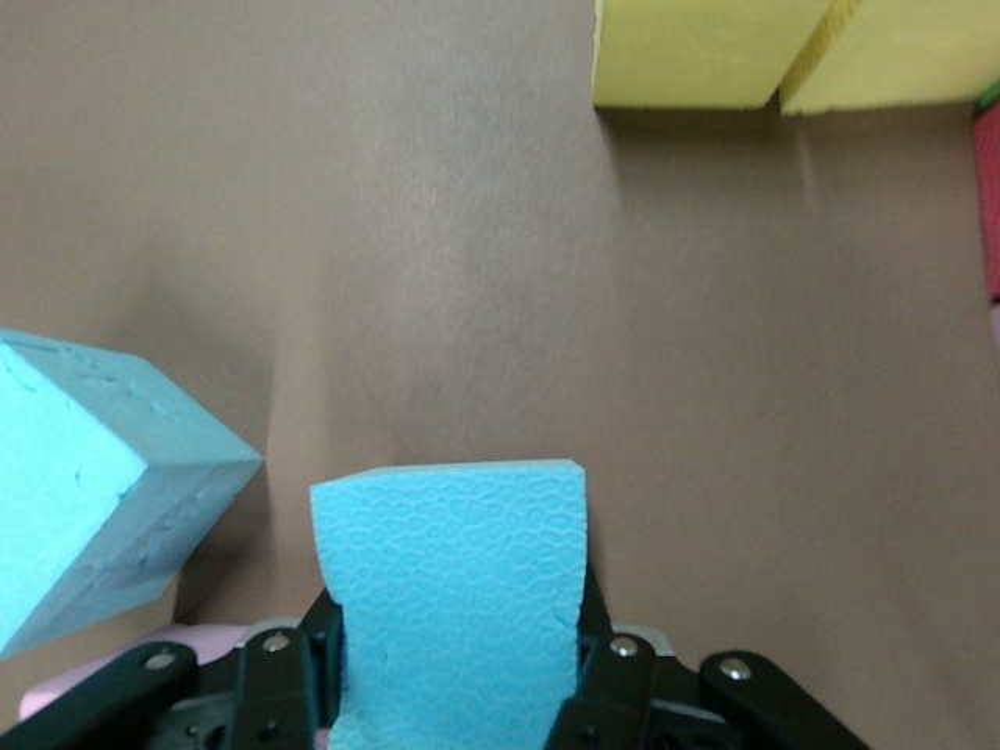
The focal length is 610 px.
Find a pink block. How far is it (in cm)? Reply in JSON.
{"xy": [213, 641], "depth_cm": 19.1}
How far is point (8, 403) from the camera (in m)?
0.15
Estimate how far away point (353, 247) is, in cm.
21.2
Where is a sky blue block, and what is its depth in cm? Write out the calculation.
Pixel: (453, 566)
Edge pixels: (344, 611), (580, 603)
Apparent size = √((580 − 344)² + (611 − 603)²) = 236 px
Actual size ≈ 5.0 cm
Depth = focal length × actual size ÷ apparent size = 610 × 5.0 ÷ 236 = 12.9 cm
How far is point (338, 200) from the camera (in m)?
0.21
